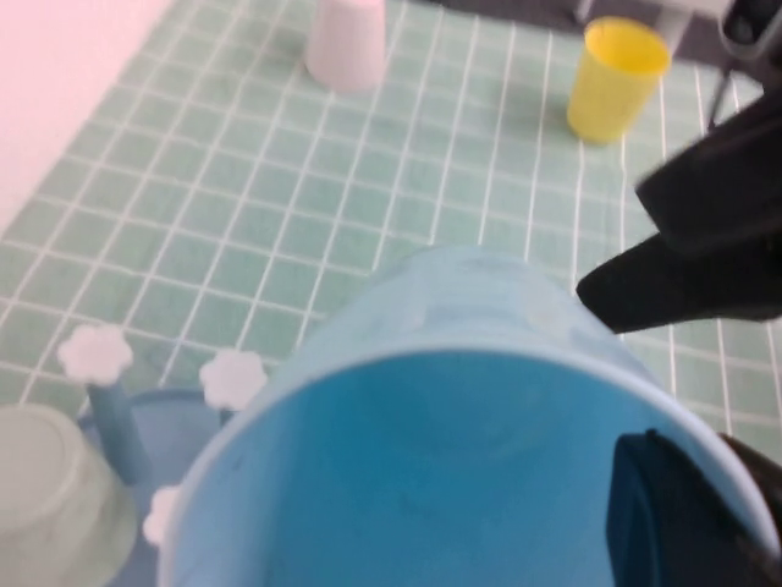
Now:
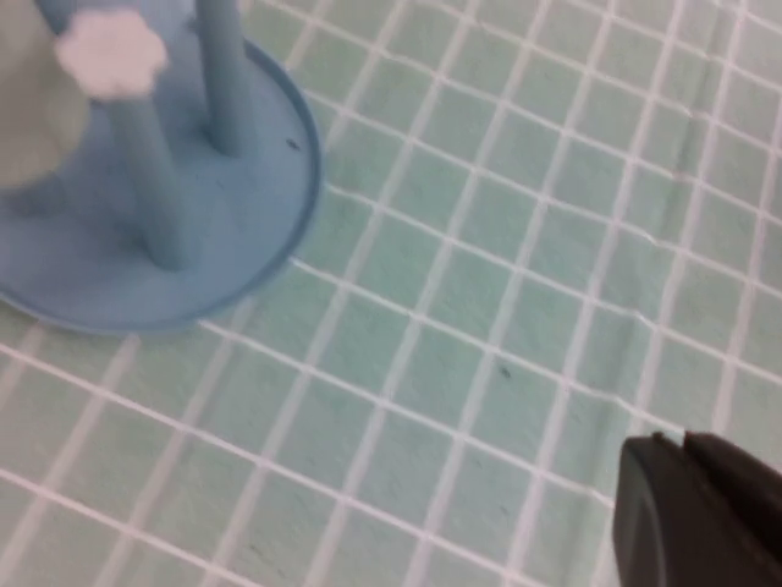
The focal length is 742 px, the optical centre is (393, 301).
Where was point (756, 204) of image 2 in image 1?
hidden
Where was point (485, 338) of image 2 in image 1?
out of view
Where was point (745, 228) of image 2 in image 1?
hidden
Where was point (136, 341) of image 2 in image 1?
out of view
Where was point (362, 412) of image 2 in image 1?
out of view
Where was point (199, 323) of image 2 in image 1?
out of view
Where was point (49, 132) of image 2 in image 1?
[104, 558]
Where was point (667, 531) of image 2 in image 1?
on the gripper
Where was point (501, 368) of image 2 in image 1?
out of view
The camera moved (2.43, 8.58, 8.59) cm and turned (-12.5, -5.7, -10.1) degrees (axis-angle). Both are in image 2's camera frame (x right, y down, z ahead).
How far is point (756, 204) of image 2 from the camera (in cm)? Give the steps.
Match in image 1: hidden, so can't triangulate
Depth ≈ 42.3 cm
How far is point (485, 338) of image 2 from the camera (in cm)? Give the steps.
Match in image 1: out of view, so can't triangulate
Depth ≈ 36.6 cm
